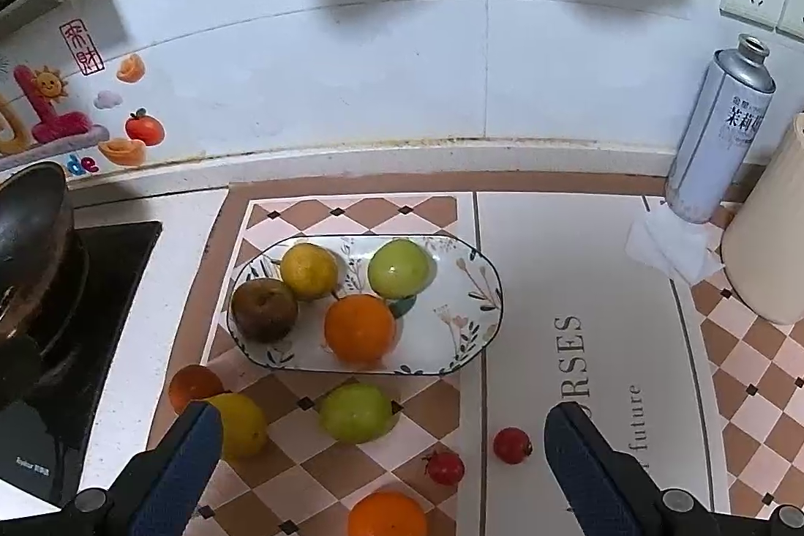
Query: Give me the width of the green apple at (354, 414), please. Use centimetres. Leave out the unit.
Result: 6
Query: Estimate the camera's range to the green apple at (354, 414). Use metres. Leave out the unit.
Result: 0.35
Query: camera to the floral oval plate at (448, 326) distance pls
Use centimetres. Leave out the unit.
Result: 43
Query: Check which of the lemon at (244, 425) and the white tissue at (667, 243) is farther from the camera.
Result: white tissue
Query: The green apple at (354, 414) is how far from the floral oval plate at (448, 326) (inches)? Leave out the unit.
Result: 5
